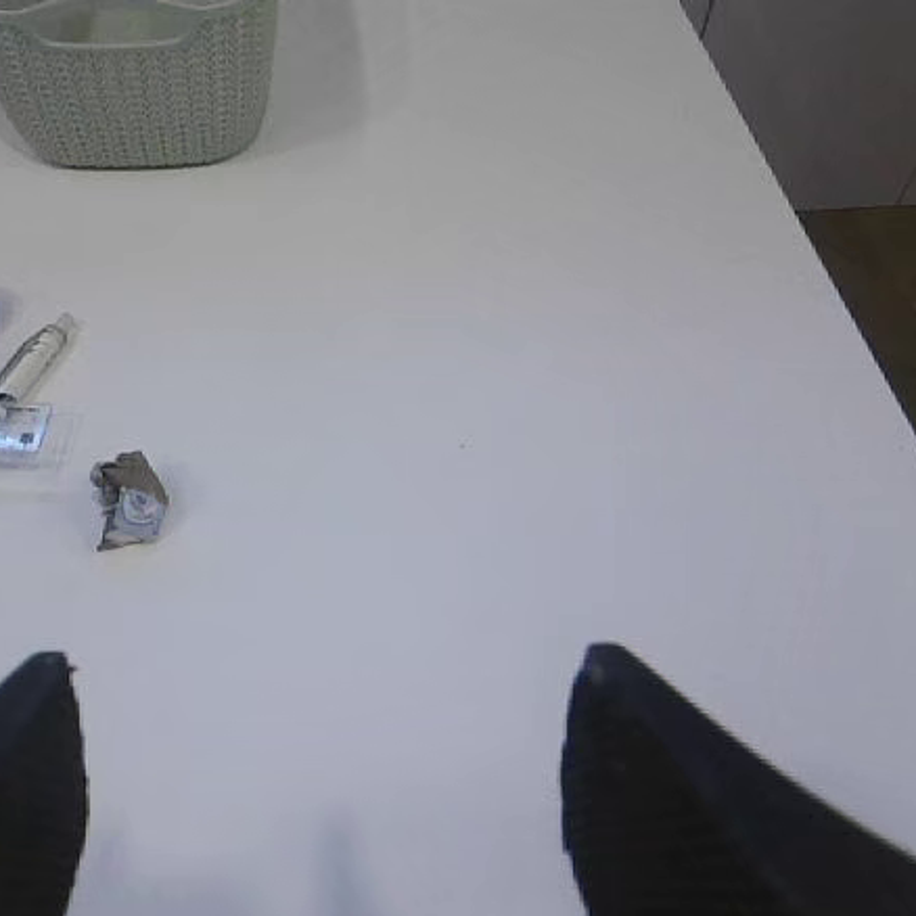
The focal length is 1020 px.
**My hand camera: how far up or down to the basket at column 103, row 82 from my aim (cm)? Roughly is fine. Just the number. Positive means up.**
3

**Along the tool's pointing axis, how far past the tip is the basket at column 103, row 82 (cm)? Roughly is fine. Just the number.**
43

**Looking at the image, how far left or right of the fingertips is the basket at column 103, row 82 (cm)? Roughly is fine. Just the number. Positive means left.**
9

